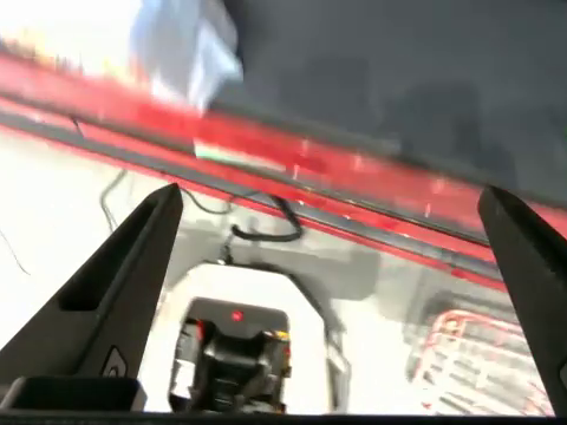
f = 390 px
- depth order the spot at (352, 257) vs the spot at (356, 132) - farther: spot at (352, 257)
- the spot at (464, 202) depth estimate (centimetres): 25.4
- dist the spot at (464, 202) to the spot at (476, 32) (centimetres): 11.6
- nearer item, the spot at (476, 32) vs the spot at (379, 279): spot at (476, 32)
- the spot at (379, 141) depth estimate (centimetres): 26.1
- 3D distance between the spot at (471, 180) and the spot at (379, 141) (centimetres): 6.5
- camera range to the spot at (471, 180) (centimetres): 24.8
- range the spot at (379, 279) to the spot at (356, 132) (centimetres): 92.8
